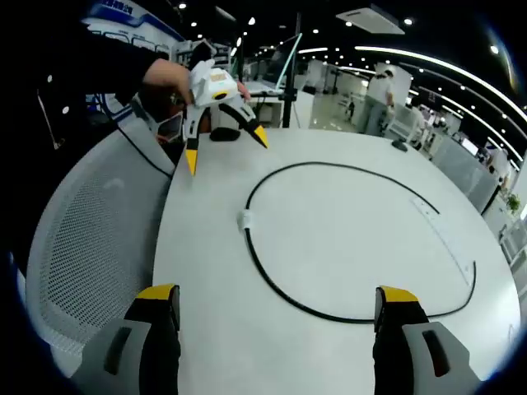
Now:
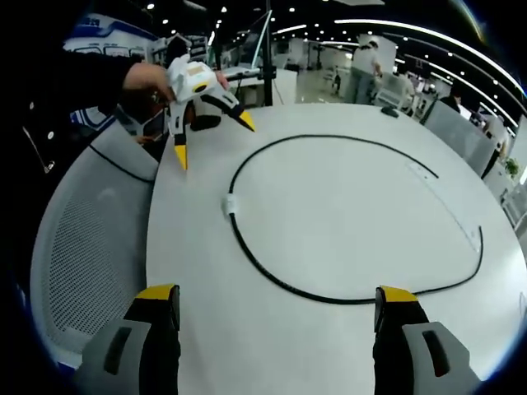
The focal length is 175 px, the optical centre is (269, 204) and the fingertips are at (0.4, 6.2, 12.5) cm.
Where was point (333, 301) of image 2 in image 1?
[335, 319]
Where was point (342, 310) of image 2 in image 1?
[342, 328]
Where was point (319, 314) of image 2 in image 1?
[320, 330]
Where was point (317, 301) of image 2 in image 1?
[320, 318]
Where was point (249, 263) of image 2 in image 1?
[259, 277]
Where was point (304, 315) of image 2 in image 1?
[306, 329]
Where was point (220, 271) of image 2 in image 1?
[230, 281]
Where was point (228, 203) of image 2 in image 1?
[244, 218]
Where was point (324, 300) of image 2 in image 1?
[327, 317]
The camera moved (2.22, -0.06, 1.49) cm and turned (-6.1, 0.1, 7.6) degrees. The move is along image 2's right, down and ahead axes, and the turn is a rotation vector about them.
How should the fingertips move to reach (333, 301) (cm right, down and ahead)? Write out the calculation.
In image 1: (335, 319)
Lens distortion: too large to triangulate
Depth ≈ 16.1 cm
Right of the camera ≈ 7.0 cm
Down from the camera ≈ 10.7 cm
From the fingertips = (right, down, depth) − fingertips = (7.0, 10.7, 16.1) − (0.4, 6.2, 12.5) = (6.6, 4.5, 3.6) cm
Between the fingers? no
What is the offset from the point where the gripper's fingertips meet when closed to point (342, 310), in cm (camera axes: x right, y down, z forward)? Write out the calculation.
In image 1: (342, 328)
Lens distortion: too large to triangulate
Depth ≈ 15.4 cm
Right of the camera ≈ 8.0 cm
Down from the camera ≈ 11.7 cm
From the fingertips = (right, down, depth) − fingertips = (8.0, 11.7, 15.4) − (0.4, 6.2, 12.5) = (7.6, 5.5, 2.9) cm
Between the fingers? no
